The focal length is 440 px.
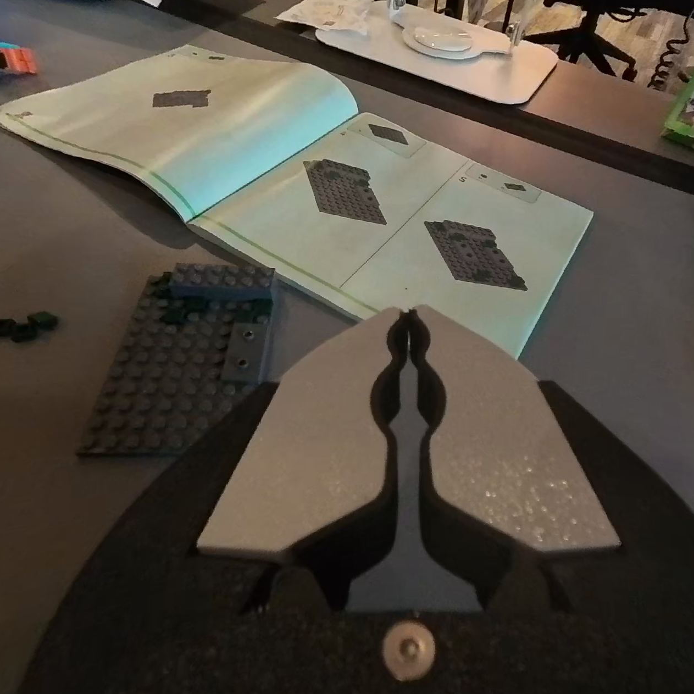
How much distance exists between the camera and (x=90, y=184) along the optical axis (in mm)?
296

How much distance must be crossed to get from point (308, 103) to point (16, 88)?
0.217 meters

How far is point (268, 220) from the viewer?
0.894 ft

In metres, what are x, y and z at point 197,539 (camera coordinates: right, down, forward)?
(-0.021, 0.028, 0.069)

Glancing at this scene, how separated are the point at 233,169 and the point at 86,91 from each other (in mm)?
161

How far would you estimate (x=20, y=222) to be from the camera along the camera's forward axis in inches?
10.79

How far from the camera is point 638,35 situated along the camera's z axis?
97.25 inches

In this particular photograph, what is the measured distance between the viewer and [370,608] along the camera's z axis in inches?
6.12

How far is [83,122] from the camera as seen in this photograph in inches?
12.97

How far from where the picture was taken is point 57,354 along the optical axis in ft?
0.724

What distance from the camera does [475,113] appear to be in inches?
14.60

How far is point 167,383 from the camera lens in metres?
0.208

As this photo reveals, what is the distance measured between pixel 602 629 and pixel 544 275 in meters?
0.234

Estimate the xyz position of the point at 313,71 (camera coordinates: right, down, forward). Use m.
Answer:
(-0.022, -0.211, 0.343)

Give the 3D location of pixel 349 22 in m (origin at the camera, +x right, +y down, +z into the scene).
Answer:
(0.007, -0.332, 0.452)

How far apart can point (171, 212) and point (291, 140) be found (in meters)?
0.097
